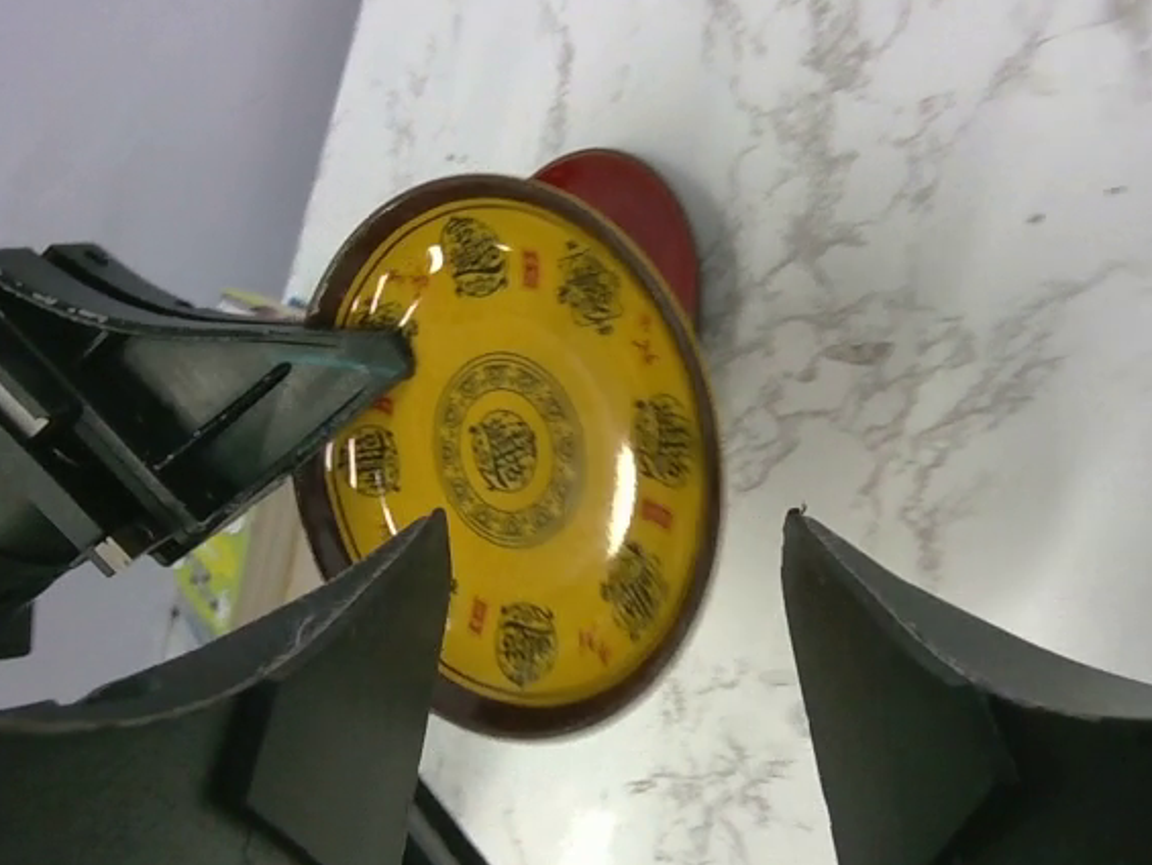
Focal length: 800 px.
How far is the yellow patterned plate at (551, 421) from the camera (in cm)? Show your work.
Actual size ≈ 14.6 cm
Edges: (508, 178), (508, 733)
Size in the image = 733 − 178 = 555 px
Distance from the camera = focal length × actual size / size in the image = 800 × 14.6 / 555 = 21.0 cm
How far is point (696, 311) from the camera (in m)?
0.32
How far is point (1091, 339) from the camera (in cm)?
23.9
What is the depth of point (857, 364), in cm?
29.0
